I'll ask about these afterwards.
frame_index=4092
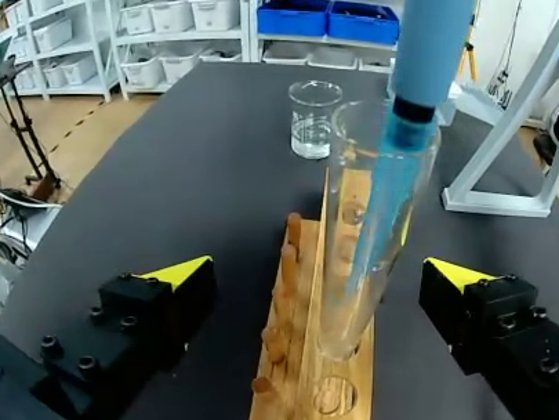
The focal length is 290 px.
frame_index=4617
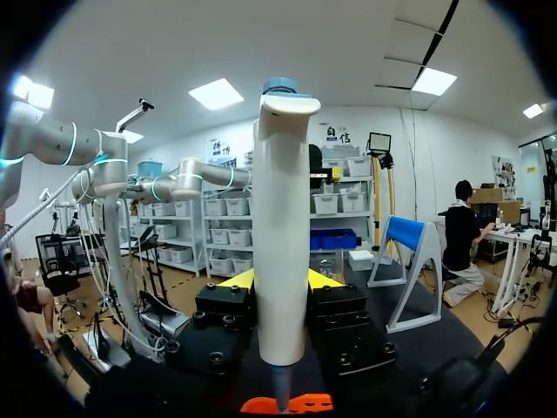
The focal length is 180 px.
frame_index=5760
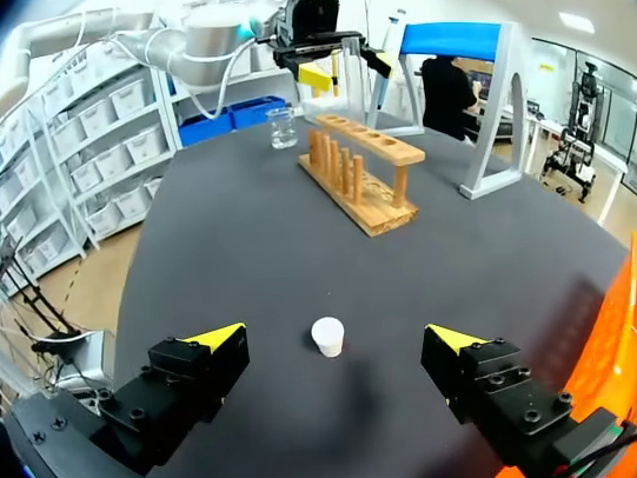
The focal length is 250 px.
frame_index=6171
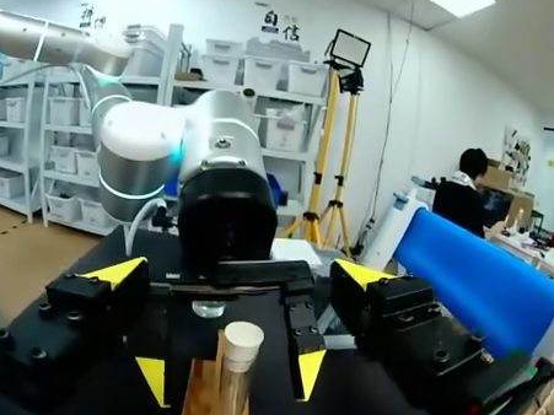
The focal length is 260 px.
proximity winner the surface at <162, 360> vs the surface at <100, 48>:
The surface at <162, 360>.
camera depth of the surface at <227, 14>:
188.2 centimetres.
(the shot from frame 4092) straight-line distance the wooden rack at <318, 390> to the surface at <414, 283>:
13.1 centimetres.
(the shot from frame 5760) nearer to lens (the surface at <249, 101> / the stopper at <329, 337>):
The stopper at <329, 337>.
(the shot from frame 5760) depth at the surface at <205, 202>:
37.7 centimetres.
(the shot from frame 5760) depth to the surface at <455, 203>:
29.6 centimetres.
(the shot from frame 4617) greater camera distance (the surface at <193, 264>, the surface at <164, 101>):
The surface at <193, 264>.
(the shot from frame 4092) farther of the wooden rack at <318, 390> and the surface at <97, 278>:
The surface at <97, 278>.
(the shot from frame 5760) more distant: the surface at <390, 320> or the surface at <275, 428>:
The surface at <390, 320>.
